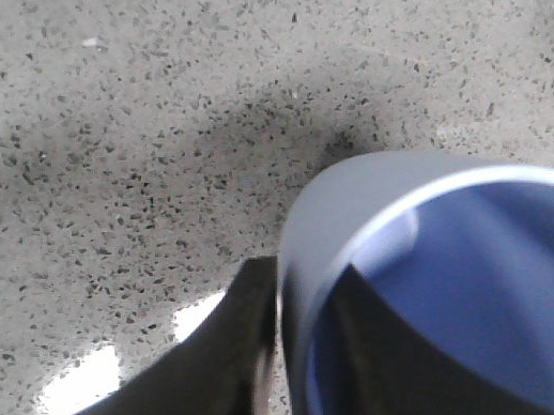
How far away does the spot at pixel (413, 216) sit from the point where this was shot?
The spot at pixel (413, 216) has a depth from the camera of 201 mm.

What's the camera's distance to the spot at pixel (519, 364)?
The spot at pixel (519, 364) lies at roughly 140 mm from the camera.

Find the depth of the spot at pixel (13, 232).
The z-distance from the camera to the spot at pixel (13, 232) is 181 mm.

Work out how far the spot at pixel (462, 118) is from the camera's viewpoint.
Seen from the camera, the spot at pixel (462, 118) lies at a depth of 211 mm.

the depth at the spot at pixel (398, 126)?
In this image, the depth of the spot at pixel (398, 126) is roughly 205 mm.

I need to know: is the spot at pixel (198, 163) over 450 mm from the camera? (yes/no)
no

